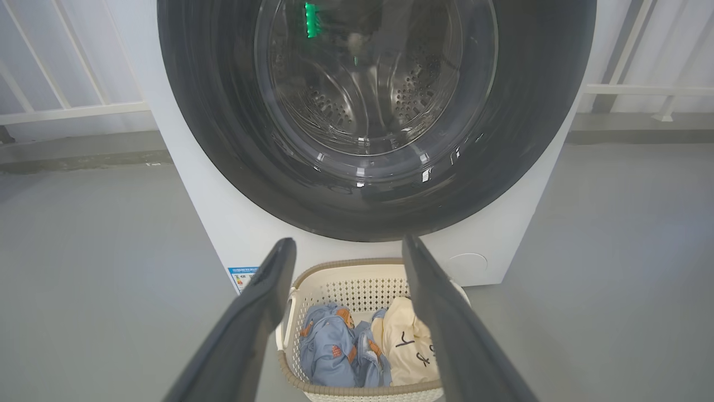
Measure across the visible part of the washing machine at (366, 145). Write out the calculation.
Physical size ~ 57.3 cm
Edge pixels: (167, 145), (561, 145)
Apparent size = 561 - 167 = 394 px
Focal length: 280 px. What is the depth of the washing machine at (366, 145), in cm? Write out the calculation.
Distance = focal length * physical size / apparent size = 280 * 57.3 / 394 = 40.7 cm
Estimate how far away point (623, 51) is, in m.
1.120
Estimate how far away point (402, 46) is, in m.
0.368
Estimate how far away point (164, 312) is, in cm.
58.4
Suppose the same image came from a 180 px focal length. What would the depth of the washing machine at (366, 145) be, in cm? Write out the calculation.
Distance = focal length * physical size / apparent size = 180 * 57.3 / 394 = 26.2 cm
